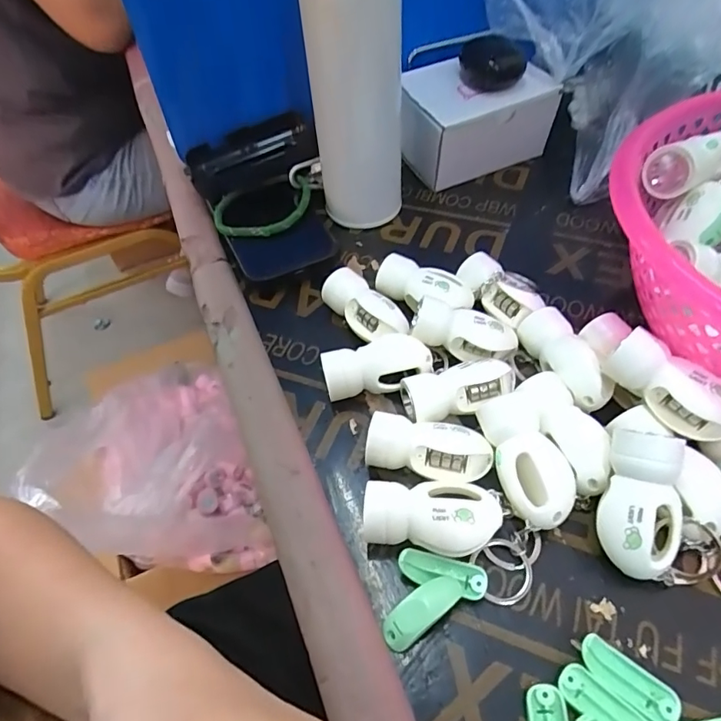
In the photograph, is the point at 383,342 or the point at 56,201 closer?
the point at 383,342

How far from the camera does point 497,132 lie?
0.413m

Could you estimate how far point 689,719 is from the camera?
0.655 ft

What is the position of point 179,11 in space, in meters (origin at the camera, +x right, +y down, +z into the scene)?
(-0.120, -0.231, 0.329)

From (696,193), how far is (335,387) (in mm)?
241

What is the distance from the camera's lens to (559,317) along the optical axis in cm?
30.6

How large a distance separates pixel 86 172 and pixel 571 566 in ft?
3.116

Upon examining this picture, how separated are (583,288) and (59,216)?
922mm

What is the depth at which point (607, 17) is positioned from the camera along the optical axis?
0.394 meters

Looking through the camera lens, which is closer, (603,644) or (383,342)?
(603,644)

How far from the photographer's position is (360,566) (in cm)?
25.0

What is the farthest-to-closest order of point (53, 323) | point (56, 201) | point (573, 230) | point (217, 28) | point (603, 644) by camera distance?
point (53, 323) > point (56, 201) > point (573, 230) > point (217, 28) > point (603, 644)

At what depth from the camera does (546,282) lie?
36.8 cm

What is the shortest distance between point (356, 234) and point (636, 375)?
9.46 inches

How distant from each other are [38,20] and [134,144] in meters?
0.221

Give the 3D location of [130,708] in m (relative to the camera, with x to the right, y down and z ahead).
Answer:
(-0.067, 0.101, 0.145)

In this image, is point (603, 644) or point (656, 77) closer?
point (603, 644)

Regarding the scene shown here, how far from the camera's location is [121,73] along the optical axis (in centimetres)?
69.9

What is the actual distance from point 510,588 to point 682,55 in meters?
0.379

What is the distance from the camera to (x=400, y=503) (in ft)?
0.790

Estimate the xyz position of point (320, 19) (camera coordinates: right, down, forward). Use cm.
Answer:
(-2.5, -21.6, 31.4)

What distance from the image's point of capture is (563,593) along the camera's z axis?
23.5 centimetres

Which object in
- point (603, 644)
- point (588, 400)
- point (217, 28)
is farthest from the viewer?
point (217, 28)
